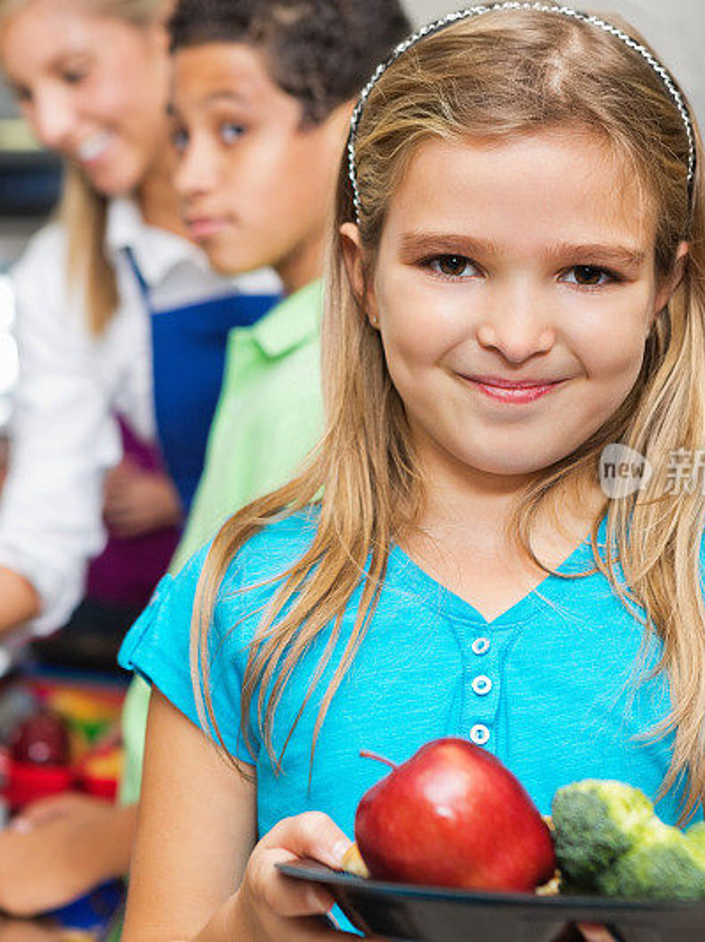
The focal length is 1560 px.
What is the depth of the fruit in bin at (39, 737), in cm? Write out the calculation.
Endpoints: (8, 745), (70, 745)
Actual size ≈ 9.6 cm
Size in the image = 70 - 8 = 62 px
Distance = focal length × actual size / size in the image = 1560 × 9.6 / 62 = 241.5 cm
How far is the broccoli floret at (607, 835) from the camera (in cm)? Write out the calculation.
Endpoints: (594, 779), (594, 888)
Actual size ≈ 5.3 cm
Size in the image = 888 - 779 = 109 px
Distance = focal length × actual size / size in the image = 1560 × 5.3 / 109 = 75.9 cm
